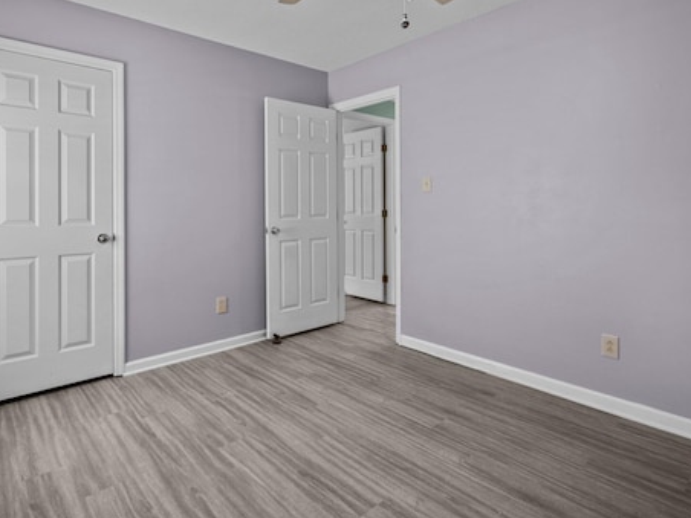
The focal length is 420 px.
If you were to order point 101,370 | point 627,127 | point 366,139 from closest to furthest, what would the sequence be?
point 627,127, point 101,370, point 366,139

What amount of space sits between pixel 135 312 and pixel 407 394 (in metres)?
1.94

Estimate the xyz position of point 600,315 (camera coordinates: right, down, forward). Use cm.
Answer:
(147, 31, 254)

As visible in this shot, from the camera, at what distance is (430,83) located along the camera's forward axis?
3221 millimetres

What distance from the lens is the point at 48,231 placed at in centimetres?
256

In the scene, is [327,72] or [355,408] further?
[327,72]

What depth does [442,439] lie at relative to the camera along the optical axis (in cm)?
222

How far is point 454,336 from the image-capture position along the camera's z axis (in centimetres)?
329

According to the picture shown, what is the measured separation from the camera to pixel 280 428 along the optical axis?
2.31m

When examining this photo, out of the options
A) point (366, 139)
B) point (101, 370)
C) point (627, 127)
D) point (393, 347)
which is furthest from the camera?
point (366, 139)

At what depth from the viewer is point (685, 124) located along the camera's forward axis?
215 centimetres

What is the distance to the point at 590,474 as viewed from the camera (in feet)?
6.45

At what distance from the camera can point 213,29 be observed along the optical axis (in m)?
2.99

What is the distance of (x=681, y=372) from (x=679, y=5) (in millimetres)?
1878

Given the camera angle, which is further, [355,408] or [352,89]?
[352,89]

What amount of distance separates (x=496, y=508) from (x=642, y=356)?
4.24ft

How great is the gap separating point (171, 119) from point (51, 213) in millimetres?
1048

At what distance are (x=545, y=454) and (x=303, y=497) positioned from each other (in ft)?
3.76

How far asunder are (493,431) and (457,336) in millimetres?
1014

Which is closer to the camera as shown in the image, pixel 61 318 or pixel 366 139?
pixel 61 318

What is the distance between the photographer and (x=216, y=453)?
2.08 metres

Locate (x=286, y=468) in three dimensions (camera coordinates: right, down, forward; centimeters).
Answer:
(-27, 92, 197)

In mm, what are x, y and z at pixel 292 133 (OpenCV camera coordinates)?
(-478, -1133, 3676)
